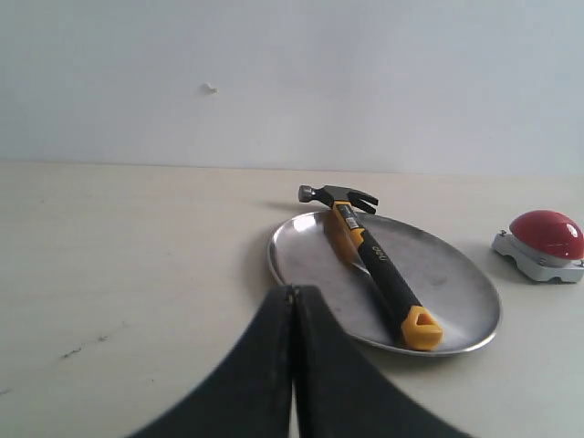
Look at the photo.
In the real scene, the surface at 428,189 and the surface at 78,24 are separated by 59 cm, point to point.
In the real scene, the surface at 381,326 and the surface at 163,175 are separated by 38 cm, point to point.
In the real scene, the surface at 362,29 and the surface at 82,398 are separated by 58 cm, point to point.
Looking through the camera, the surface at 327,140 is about 75 cm away.
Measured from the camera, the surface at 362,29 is 67 cm away.
